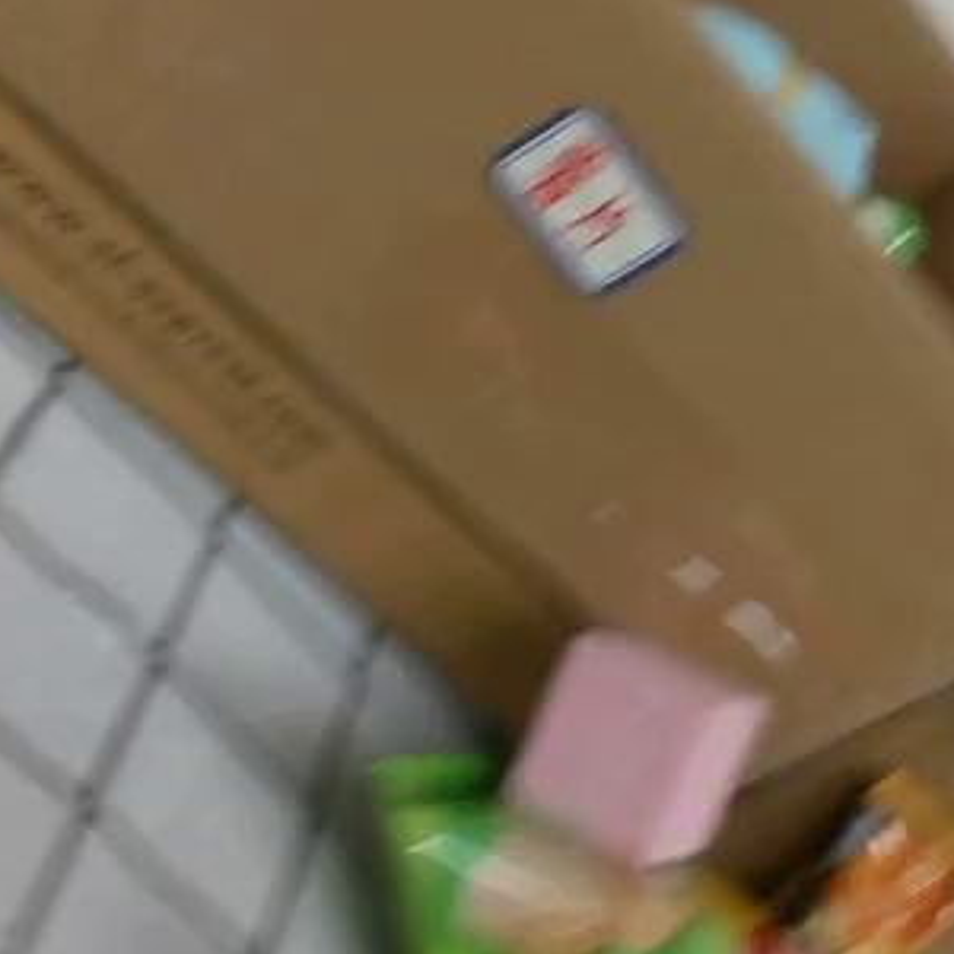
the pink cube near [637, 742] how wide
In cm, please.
About 4.6 cm.
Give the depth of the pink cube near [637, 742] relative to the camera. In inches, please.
About 15.8 in.
